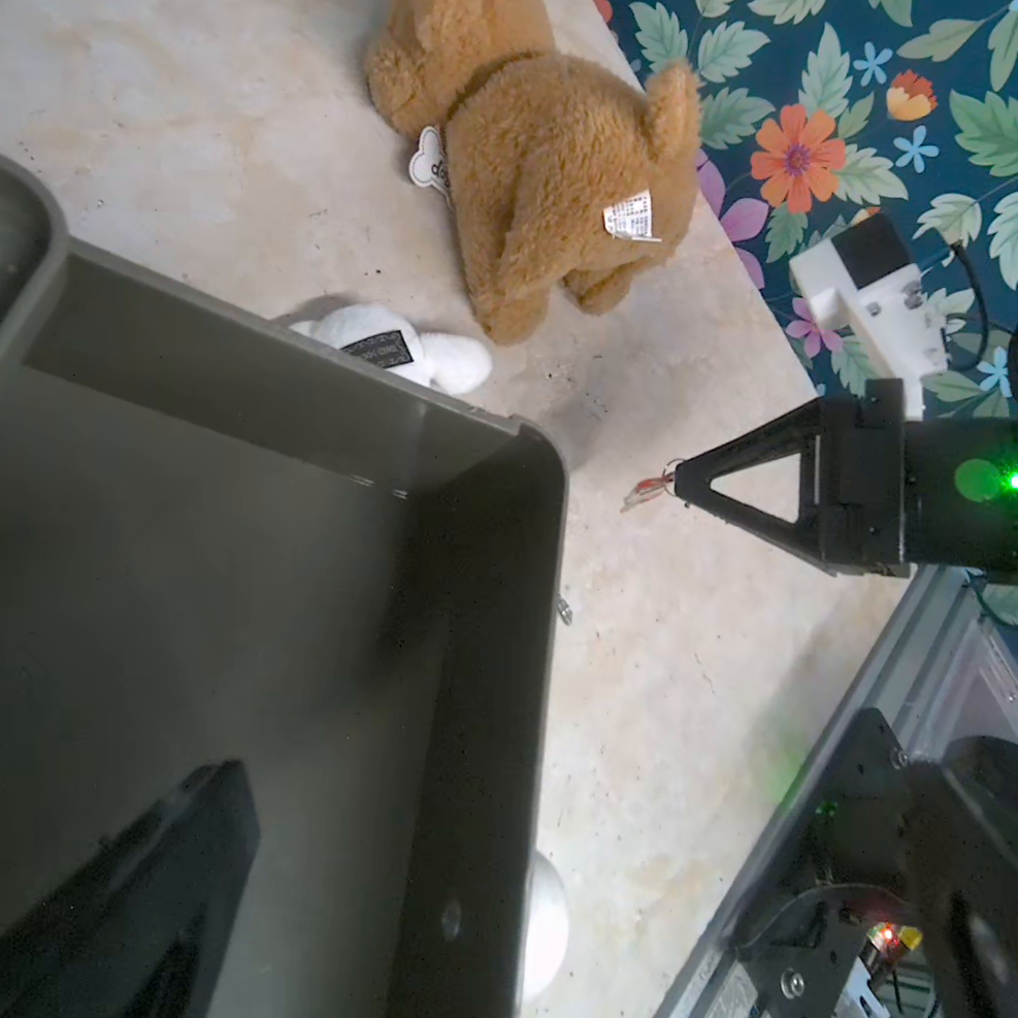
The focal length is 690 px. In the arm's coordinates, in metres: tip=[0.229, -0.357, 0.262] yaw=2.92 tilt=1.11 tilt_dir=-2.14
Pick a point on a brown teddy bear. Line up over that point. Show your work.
Brown teddy bear: pixel (554, 138)
Going straight down, the gripper lands at: (352, 815)
Gap right in the image ≈ 0.063 m
Gap up in the image ≈ 0.294 m
Image right, in the arm's axes = (cos(yaw), sin(yaw)) = (cos(2.92), sin(2.92)) = (-0.976, 0.220)
Image up, in the arm's axes = (-sin(yaw), cos(yaw)) = (-0.220, -0.976)
Move = gap right * image right + gap up * image up = 0.063 * (-0.976, 0.220) + 0.294 * (-0.220, -0.976) = (-0.126, -0.273) m
New position = tip + move = (0.229, -0.357) + (-0.126, -0.273) = (0.103, -0.630) m
Distance to move = sqrt((-0.126)^2 + (-0.273)^2) = 0.301 m
Already lined up (within 0.02 m)? 0.301 >= 0.02, so no
